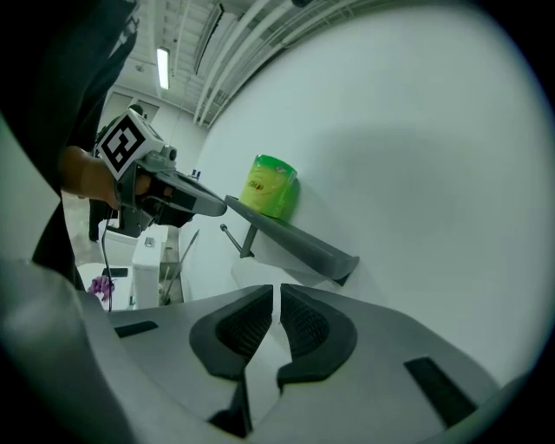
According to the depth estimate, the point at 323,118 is 26.0 cm from the camera.
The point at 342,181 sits 20.5 cm from the camera.
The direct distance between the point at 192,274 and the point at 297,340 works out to 103.8 cm.
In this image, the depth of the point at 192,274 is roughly 83.0 cm.
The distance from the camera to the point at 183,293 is 101.0 cm.
